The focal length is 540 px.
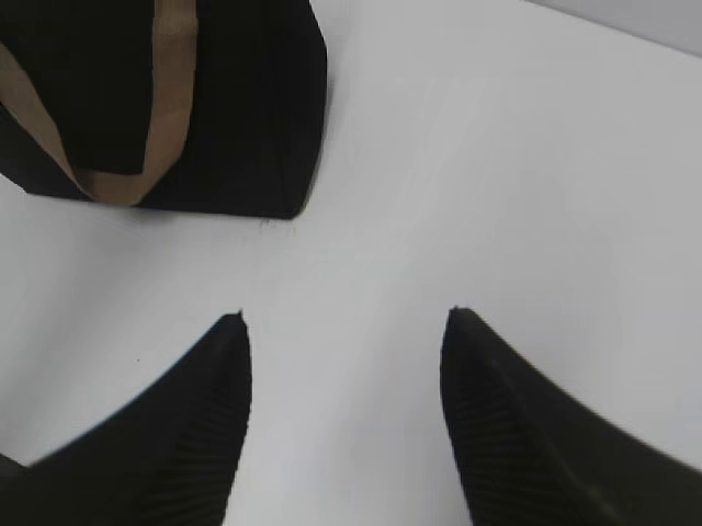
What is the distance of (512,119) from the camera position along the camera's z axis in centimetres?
47.8

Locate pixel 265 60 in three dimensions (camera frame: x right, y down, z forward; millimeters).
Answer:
(-54, -114, 336)

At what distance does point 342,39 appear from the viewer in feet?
1.679

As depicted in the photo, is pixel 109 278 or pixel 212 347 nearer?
pixel 212 347

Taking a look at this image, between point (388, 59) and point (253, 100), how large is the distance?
193mm

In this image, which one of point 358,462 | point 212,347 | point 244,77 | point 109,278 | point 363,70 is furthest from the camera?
point 363,70

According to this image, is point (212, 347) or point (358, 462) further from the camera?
point (358, 462)

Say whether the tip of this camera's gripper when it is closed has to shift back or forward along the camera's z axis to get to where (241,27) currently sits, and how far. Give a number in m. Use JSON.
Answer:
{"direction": "forward", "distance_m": 0.196}

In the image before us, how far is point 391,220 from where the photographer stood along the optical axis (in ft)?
1.480

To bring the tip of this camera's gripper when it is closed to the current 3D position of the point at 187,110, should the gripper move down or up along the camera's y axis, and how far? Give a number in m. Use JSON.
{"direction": "up", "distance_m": 0.114}

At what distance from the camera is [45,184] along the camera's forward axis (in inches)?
17.43

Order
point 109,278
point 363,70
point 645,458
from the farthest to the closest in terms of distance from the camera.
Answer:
point 363,70 > point 109,278 > point 645,458

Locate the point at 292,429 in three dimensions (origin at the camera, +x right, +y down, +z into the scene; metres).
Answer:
(-0.045, 0.138, 0.401)

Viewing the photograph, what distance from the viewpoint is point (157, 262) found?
1.462 ft

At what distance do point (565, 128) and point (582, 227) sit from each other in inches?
3.61

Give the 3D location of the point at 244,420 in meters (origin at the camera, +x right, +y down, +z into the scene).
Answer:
(-0.023, 0.037, 0.113)

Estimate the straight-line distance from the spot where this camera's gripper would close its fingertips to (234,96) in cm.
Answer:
27.3

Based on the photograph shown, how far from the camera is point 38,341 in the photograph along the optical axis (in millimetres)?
428

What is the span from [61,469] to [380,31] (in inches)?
19.97

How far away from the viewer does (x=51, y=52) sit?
1.095ft

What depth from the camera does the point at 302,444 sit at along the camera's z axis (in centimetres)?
39.8

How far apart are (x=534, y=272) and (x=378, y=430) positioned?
17.4 centimetres

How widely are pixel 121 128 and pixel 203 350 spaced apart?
0.330 meters

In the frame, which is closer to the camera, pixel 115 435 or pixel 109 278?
pixel 115 435

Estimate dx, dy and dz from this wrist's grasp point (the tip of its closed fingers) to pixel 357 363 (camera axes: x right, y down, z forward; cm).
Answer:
(0.4, 6.7, 29.4)

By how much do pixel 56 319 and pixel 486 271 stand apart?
34.7 cm

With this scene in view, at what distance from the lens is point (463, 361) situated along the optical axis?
0.341ft
